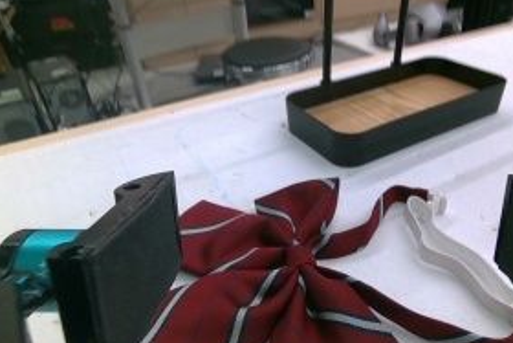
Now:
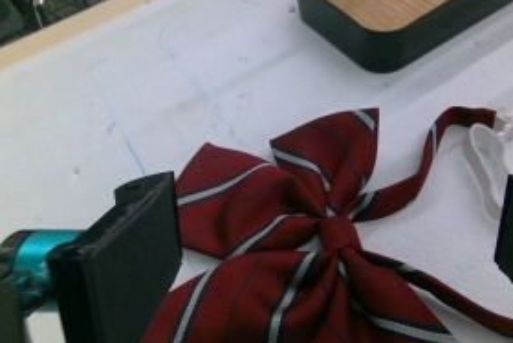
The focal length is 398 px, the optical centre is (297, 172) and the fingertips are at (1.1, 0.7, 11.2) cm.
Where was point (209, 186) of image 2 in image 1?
[202, 225]
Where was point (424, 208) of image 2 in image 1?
[371, 253]
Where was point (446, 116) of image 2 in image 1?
[391, 192]
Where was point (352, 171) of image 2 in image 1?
[316, 216]
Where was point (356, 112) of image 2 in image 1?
[322, 180]
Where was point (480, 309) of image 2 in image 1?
[408, 311]
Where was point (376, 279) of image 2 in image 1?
[327, 285]
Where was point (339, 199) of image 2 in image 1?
[304, 234]
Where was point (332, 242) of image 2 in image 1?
[294, 262]
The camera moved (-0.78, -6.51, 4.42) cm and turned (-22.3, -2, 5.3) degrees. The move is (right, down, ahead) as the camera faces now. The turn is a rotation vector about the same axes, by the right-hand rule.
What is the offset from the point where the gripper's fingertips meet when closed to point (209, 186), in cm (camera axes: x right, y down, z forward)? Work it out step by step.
Match in image 1: (202, 225)
Lens distortion: small
With the camera's turn undone = (202, 225) rotated by (22.3, 2, -5.3) degrees = (213, 76)
Shift in y = 76 - 186 = -110 px
Pixels from centre = 76 - 172 = -96 px
Depth = (focal length × move down - pixels from centre × move ahead) / shift = (398 × (-6.51) - (-96) × 4.42) / (-110) = (-2590.98 - (-424.32)) / (-110) = -2166.66 / (-110) = 19.7 cm
Right of the camera = (x - centre x) × depth / focal length = (209 - 297) × 19.7 / 398 = -4.4 cm
Down from the camera = (y - centre y) × depth / focal length = (186 - 172) × 19.7 / 398 = 0.7 cm
Offset = (right, down, depth) - fingertips = (-4.4, 0.7, 19.7) - (1.1, 0.7, 11.2) = (-5.5, 0.0, 8.5) cm
If I closed now, would that point be between the fingertips? no
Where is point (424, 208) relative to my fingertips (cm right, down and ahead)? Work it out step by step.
Match in image 1: (371, 253)
Lens distortion: small
With the camera's turn undone = (371, 253) rotated by (22.3, 2, -5.3) degrees = (386, 88)
Shift in y = 88 - 208 = -120 px
Pixels from centre = 88 - 172 = -84 px
Depth = (focal length × move down - pixels from centre × move ahead) / shift = (398 × (-6.51) - (-84) × 4.42) / (-120) = (-2590.98 - (-371.28)) / (-120) = -2219.7 / (-120) = 18.5 cm
Right of the camera = (x - centre x) × depth / focal length = (424 - 297) × 18.5 / 398 = 5.9 cm
Down from the camera = (y - centre y) × depth / focal length = (208 - 172) × 18.5 / 398 = 1.7 cm
Offset = (right, down, depth) - fingertips = (5.9, 1.7, 18.5) - (1.1, 0.7, 11.2) = (4.8, 1.0, 7.3) cm
If I closed now, would that point be between the fingertips? no
